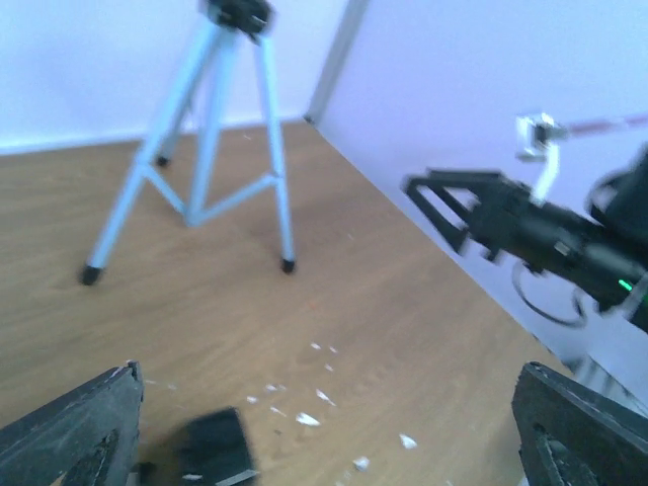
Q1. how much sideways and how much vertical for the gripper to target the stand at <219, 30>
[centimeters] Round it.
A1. left by 9, up by 10

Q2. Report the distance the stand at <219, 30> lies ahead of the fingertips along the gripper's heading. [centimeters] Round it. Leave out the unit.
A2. 33

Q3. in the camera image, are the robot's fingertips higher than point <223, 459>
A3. yes

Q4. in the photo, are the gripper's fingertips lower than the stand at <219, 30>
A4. yes

